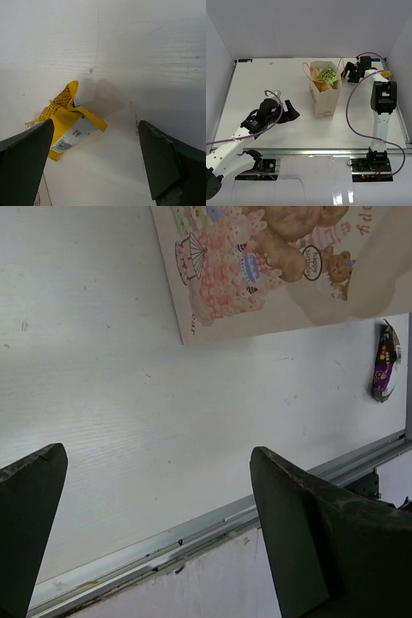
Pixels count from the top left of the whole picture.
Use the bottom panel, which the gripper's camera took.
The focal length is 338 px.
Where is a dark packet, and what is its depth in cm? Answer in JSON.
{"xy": [383, 360], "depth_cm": 52.4}
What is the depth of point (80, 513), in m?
0.29
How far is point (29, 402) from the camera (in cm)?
25.5
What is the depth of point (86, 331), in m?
0.27
